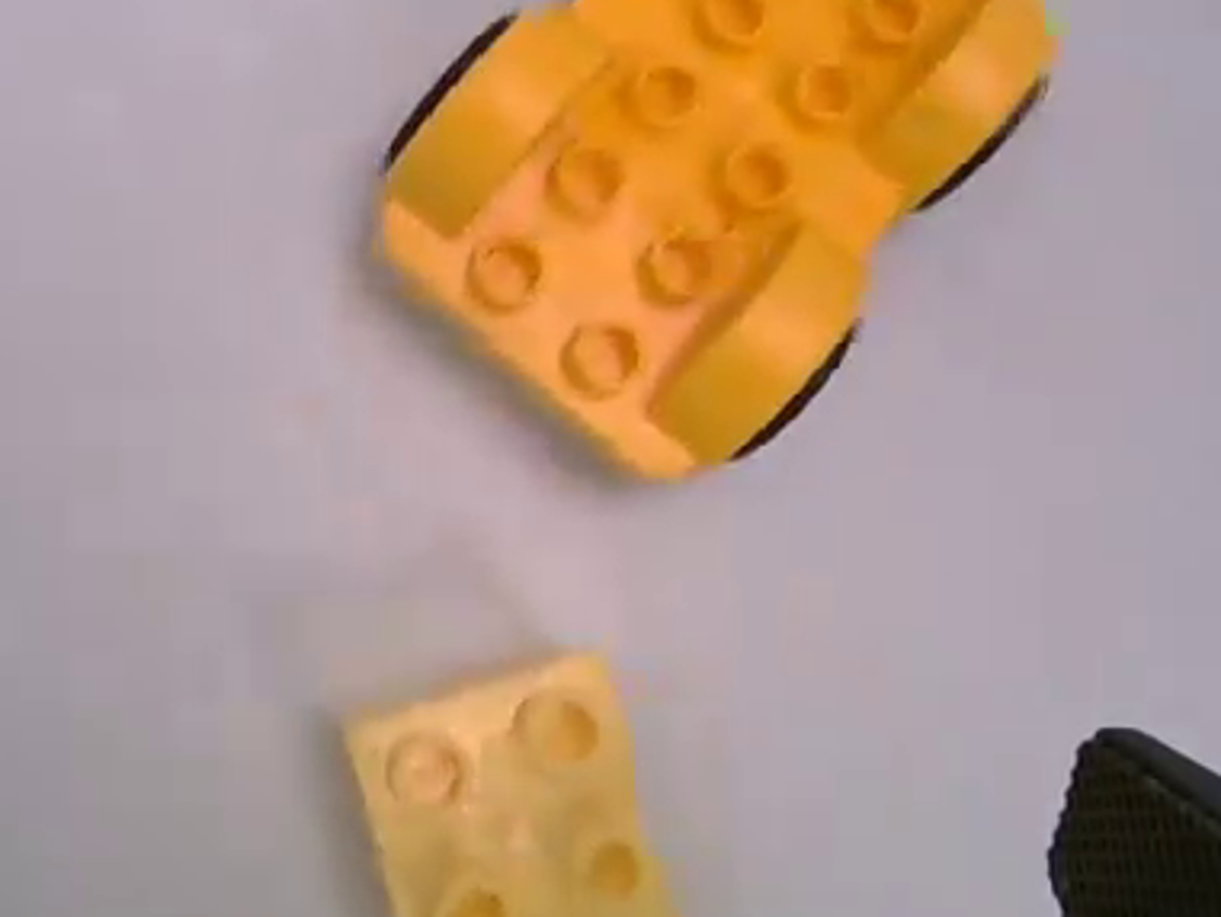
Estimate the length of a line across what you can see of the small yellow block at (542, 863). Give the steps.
Actual size ~ 3.0 cm
Opposite edges: (391, 906), (641, 836)
Size in the image = sqrt((641 - 391)**2 + (906 - 836)**2) = 260 px
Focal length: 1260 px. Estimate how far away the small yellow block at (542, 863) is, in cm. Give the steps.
Depth = focal length * actual size / size in the image = 1260 * 3.0 / 260 = 14.5 cm
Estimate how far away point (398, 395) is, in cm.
17.1
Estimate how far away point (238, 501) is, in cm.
16.5
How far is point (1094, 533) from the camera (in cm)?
18.6
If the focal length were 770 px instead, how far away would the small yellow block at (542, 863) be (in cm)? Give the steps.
Depth = focal length * actual size / size in the image = 770 * 3.0 / 260 = 8.9 cm
